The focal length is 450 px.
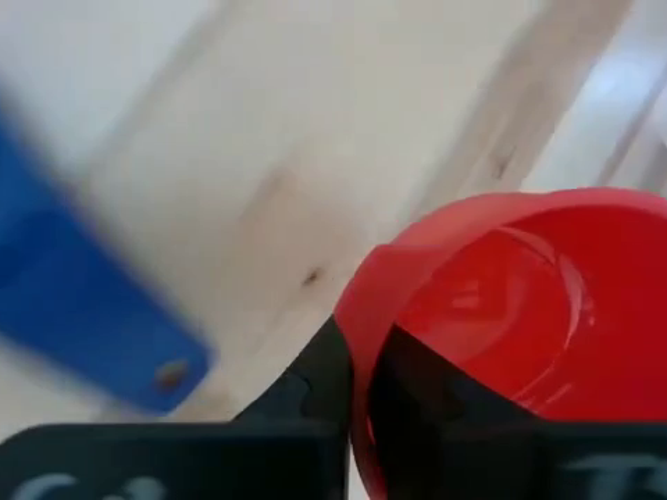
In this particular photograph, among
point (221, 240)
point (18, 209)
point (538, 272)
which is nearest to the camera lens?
point (18, 209)

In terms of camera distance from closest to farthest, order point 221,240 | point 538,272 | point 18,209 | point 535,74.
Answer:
point 18,209 < point 538,272 < point 221,240 < point 535,74

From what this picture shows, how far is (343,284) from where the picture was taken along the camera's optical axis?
169mm

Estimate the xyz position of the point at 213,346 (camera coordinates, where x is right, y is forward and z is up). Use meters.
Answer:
(-0.040, 0.147, -0.032)

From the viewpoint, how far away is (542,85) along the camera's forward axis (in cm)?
21.4

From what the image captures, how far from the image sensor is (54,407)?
127 millimetres

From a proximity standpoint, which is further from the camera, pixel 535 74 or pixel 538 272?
pixel 535 74

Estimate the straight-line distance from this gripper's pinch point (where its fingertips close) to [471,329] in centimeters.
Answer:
4.0

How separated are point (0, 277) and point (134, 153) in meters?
0.050

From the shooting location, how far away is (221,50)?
0.146 metres

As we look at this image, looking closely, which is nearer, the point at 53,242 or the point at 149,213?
the point at 53,242

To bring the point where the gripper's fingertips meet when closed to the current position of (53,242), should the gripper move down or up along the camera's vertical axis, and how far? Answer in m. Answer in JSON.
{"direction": "up", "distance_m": 0.022}

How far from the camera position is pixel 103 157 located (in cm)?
13.1

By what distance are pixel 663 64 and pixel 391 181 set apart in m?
0.194

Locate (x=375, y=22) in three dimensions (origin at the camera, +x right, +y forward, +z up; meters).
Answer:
(0.016, 0.172, 0.086)

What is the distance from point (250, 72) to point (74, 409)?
0.120 metres

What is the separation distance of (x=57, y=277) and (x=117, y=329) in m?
0.021

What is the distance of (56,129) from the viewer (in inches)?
4.91

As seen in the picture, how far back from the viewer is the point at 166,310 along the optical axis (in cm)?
13.1

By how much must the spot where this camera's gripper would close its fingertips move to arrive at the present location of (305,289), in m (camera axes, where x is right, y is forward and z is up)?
(-0.016, 0.053, 0.006)

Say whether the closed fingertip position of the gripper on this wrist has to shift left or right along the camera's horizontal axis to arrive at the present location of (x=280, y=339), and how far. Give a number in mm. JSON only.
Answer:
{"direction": "left", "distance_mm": 24}

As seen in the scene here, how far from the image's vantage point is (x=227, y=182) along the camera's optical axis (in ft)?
0.486

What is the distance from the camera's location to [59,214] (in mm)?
112

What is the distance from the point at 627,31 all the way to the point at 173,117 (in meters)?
0.238

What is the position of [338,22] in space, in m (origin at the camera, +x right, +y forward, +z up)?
(0.002, 0.165, 0.083)

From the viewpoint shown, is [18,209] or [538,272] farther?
[538,272]

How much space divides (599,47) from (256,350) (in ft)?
0.734
